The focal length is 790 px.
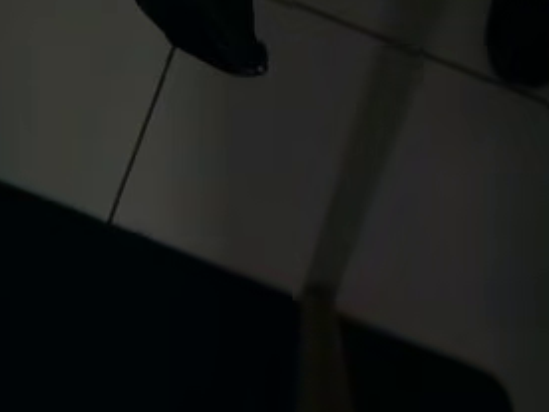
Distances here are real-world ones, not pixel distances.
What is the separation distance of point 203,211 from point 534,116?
271 mm

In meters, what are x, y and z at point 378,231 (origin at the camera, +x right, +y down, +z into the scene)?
(0.082, 0.020, 0.619)

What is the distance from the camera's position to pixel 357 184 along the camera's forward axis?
0.618 meters

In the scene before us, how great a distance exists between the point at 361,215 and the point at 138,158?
18.4 cm

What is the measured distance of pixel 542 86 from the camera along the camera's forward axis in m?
0.578

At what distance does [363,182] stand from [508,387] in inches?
7.89

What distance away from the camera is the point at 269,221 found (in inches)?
25.11

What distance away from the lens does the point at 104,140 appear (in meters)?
0.659

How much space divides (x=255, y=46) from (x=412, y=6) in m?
0.522

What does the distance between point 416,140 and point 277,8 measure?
149 mm

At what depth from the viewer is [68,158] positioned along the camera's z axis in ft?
2.190

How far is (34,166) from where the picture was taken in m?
0.675

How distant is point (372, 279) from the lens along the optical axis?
62.4cm

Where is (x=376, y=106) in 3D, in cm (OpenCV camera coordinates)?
(7.9, -7.7, 60.8)

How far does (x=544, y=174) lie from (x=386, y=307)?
16.2cm

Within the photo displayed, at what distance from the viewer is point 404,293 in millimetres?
620

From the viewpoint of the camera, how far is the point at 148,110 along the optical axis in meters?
0.649

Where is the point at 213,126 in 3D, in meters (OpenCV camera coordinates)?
(-0.046, -0.063, 0.639)
